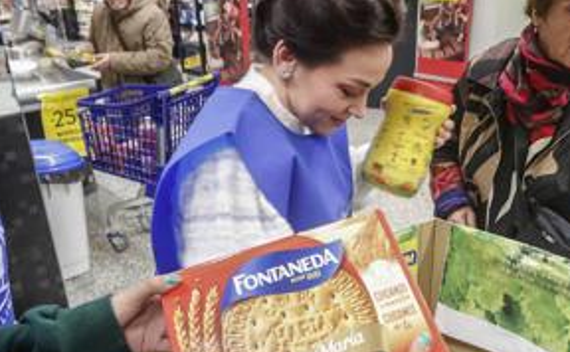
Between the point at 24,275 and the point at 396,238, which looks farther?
the point at 24,275

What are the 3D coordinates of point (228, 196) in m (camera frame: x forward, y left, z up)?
(0.99, 0.09, -0.04)

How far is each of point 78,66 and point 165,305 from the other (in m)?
4.94

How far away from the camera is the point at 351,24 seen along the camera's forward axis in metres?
1.08

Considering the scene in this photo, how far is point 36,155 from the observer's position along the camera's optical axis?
298 centimetres

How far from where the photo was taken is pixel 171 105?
10.4 ft

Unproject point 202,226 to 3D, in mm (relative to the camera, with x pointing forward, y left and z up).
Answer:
(988, 137, -88)

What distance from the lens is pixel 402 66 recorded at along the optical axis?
21.4 ft

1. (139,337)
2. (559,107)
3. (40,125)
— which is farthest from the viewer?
(40,125)

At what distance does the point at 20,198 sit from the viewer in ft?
7.56

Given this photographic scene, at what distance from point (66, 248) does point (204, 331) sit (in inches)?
100

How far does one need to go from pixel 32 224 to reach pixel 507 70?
1866mm

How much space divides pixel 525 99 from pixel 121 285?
242 cm

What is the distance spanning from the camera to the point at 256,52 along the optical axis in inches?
49.6

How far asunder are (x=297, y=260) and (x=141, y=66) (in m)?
3.66

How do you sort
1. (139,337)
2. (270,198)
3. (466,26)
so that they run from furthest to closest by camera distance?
(466,26) > (270,198) > (139,337)

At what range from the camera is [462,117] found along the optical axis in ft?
5.24

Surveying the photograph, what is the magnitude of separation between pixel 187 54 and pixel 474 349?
19.3 ft

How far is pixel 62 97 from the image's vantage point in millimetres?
3525

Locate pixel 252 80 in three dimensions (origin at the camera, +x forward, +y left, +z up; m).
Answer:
(1.21, 0.06, 0.19)

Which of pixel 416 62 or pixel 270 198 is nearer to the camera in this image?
pixel 270 198

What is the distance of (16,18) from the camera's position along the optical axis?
260 inches

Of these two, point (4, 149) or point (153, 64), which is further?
point (153, 64)
